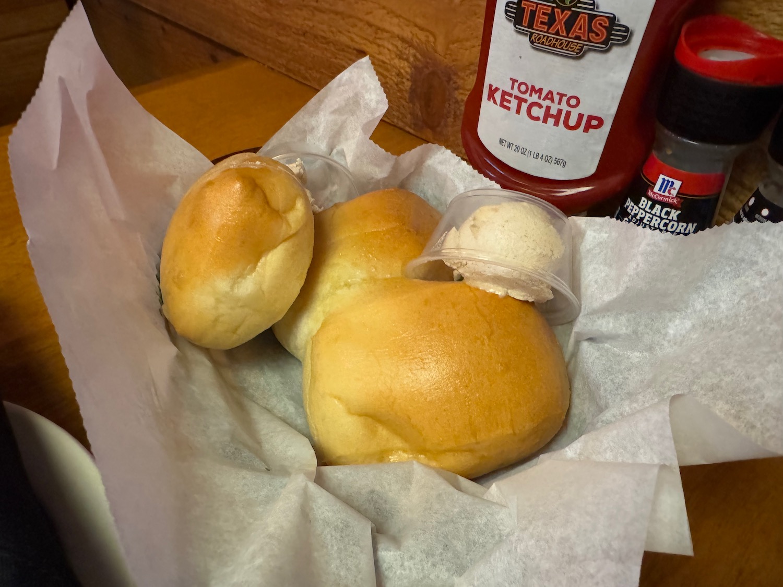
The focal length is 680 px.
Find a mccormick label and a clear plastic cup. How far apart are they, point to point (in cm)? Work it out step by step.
Mccormick label: at (672, 199), depth ~ 27.7 cm
Clear plastic cup: at (504, 250), depth ~ 26.3 cm
Gap across the image ~ 7.4 cm
Depth gap = 27.7 - 26.3 = 1.4 cm
Distance = sqrt(gap across the image**2 + depth gap**2) = sqrt(7.4**2 + 1.4**2) = 7.5 cm
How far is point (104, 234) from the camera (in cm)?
27.4
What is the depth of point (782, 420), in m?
0.205
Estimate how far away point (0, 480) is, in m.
0.203
